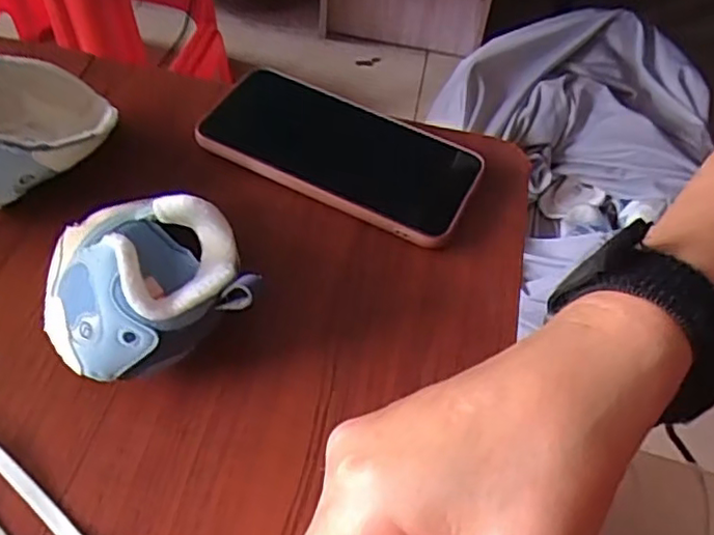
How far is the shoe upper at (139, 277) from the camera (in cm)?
31.3
